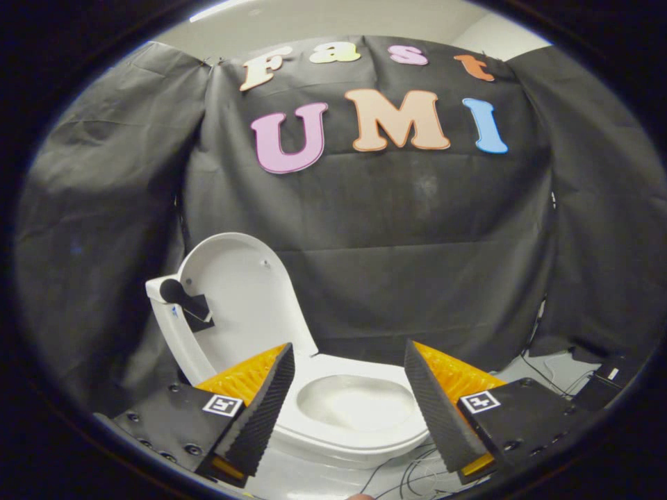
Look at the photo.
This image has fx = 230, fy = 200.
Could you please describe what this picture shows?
A fisheye view shows a gripper with two black and orange fingers in front of a white toilet with its lid raised, with black fabric behind it bearing colourful letters that spell "Fast UMI".
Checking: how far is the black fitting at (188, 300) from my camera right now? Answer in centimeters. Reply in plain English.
Looks like 34.1 centimetres.
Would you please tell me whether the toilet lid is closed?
No, it is open.
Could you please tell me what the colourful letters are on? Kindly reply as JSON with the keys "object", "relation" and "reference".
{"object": "colourful letters", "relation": "on", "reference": "black curtain"}
